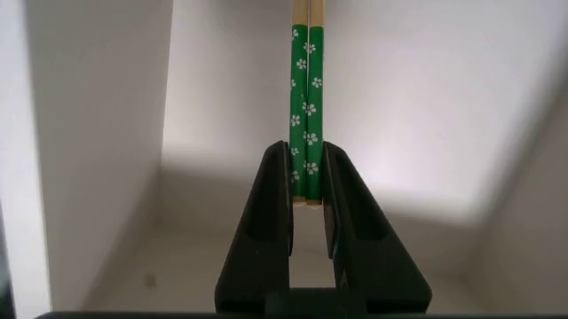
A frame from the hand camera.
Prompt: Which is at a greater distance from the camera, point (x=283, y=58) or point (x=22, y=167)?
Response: point (x=283, y=58)

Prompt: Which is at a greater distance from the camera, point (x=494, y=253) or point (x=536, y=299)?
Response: point (x=494, y=253)

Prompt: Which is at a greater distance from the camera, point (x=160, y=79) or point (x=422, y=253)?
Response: point (x=422, y=253)

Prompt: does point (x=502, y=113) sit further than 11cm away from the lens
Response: yes

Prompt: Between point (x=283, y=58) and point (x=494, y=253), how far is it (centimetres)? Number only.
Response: 27

